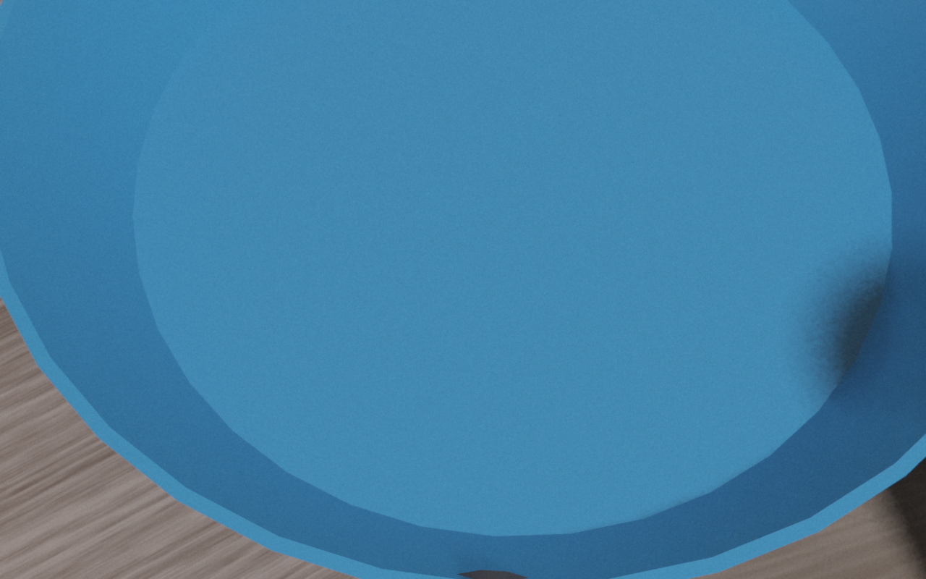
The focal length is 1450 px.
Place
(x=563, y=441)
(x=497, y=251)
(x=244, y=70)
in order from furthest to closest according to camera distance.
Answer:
(x=244, y=70), (x=497, y=251), (x=563, y=441)

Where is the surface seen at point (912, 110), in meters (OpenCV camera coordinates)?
(0.110, -0.044, 0.354)

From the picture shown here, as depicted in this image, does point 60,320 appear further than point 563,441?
No

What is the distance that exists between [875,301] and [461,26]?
0.420 ft

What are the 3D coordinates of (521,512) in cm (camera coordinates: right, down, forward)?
(1.3, 4.8, 31.4)

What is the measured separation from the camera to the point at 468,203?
35.4 centimetres

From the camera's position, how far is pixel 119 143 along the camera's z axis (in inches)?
14.01

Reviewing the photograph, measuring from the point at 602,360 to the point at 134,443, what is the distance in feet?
0.360

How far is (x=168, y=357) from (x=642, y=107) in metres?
0.134

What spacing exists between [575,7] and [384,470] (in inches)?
5.50

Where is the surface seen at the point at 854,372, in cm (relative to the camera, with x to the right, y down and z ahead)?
(8.8, 1.9, 32.7)

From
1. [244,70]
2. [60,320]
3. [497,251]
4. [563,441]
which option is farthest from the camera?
[244,70]

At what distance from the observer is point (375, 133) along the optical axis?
364 millimetres

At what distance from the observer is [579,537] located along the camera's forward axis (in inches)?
12.04

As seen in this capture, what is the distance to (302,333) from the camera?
0.336 metres

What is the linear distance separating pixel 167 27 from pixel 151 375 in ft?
0.335

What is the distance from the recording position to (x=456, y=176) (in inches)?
14.08

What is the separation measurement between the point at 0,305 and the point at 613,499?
0.153m

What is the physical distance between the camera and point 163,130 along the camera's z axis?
36.5 cm

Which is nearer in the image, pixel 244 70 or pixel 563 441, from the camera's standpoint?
pixel 563 441

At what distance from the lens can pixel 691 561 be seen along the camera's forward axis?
0.873 feet

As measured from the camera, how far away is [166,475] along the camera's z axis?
10.82 inches
